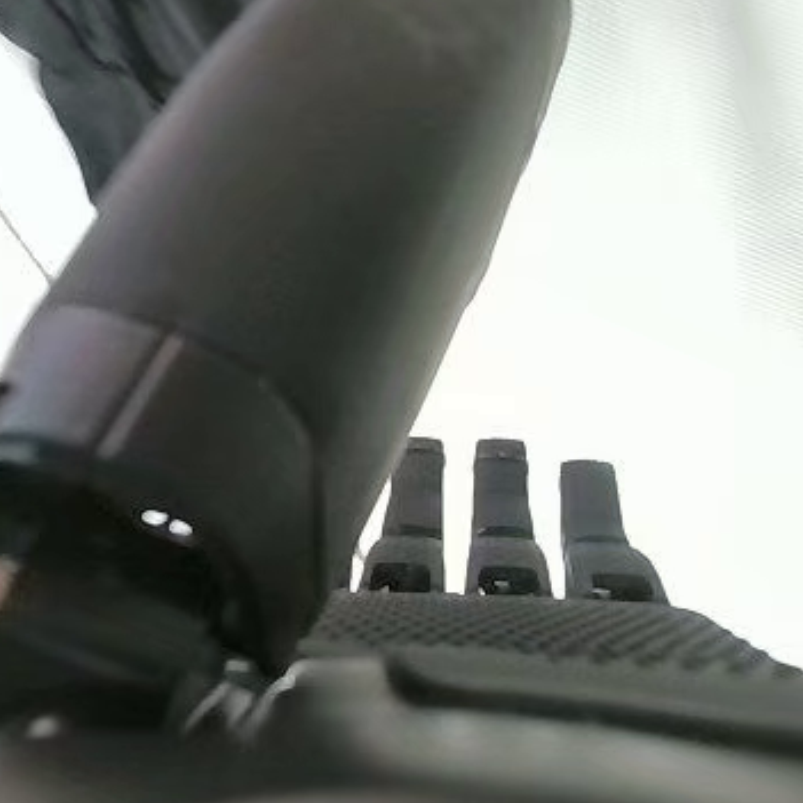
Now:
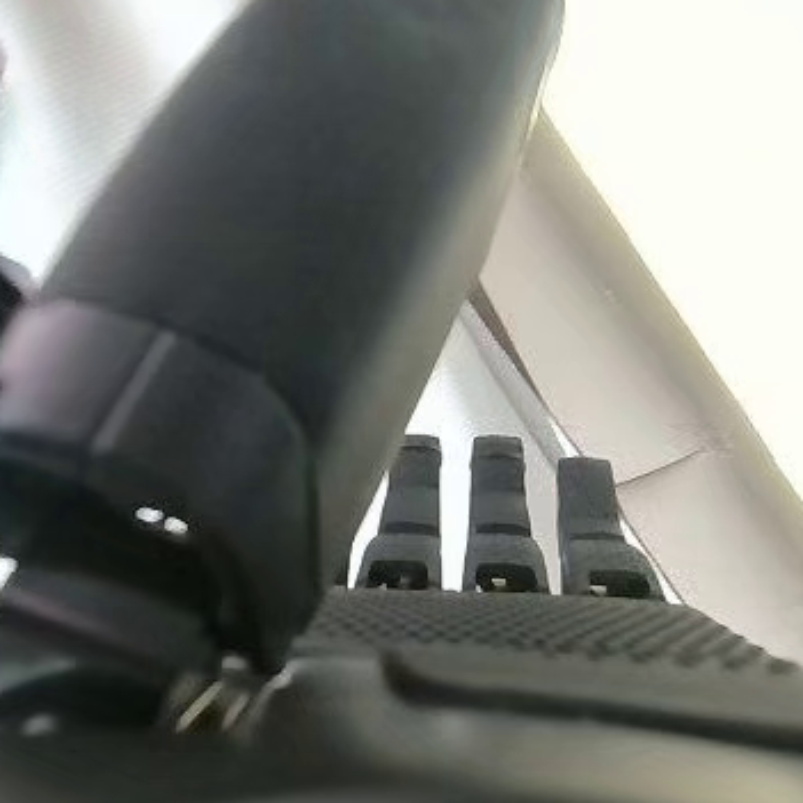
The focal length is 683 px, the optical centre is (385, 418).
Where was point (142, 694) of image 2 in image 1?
on the gripper
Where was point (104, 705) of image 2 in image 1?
on the gripper
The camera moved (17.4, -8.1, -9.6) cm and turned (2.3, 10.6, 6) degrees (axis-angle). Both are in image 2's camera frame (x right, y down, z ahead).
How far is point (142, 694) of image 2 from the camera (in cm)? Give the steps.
Same point in image 1: it moves with the camera, so can't triangulate
Estimated depth ~ 5.3 cm
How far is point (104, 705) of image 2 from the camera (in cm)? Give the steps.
Same point in image 1: it moves with the camera, so can't triangulate
Estimated depth ~ 5.3 cm
